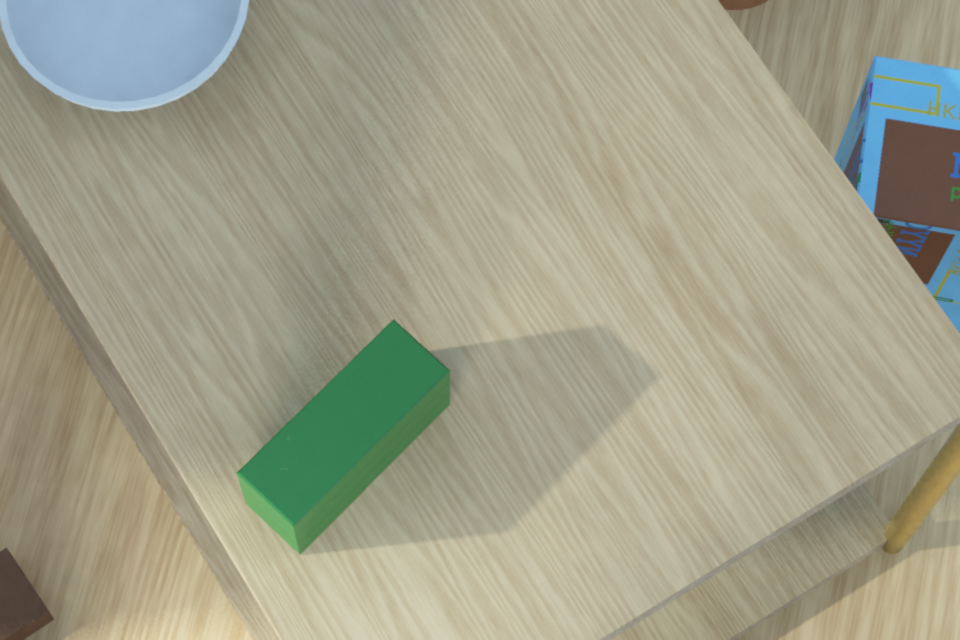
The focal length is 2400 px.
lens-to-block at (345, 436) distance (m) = 0.847
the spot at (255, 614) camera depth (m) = 1.091
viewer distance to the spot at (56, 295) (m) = 1.140
